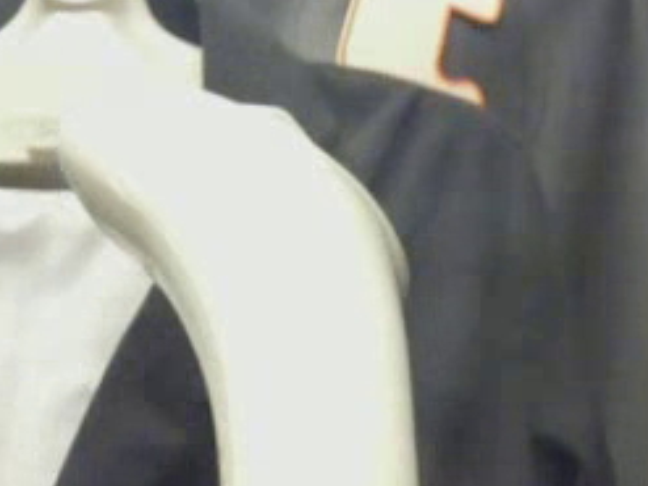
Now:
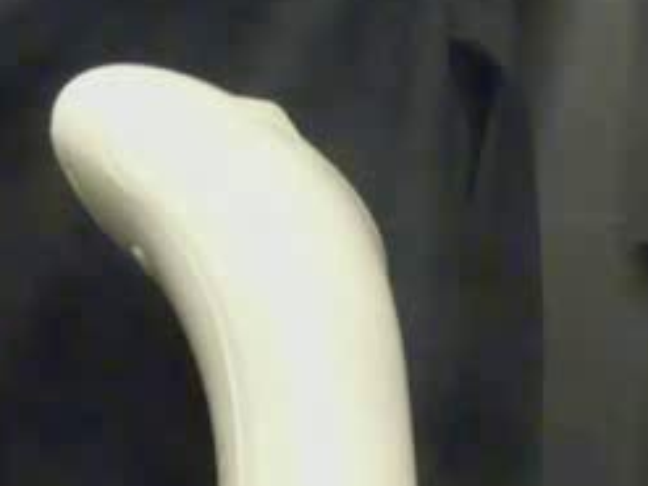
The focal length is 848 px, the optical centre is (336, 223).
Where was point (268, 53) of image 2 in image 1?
out of view
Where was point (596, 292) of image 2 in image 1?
out of view
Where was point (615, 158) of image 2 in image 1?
out of view
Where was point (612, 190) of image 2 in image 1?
out of view
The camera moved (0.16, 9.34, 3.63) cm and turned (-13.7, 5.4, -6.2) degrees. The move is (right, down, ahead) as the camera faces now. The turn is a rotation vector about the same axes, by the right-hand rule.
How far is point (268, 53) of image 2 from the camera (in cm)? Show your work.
Match in image 1: out of view, so can't triangulate
Estimated depth ≈ 25.3 cm
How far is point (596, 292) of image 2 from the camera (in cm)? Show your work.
Match in image 1: out of view, so can't triangulate
Estimated depth ≈ 81.4 cm
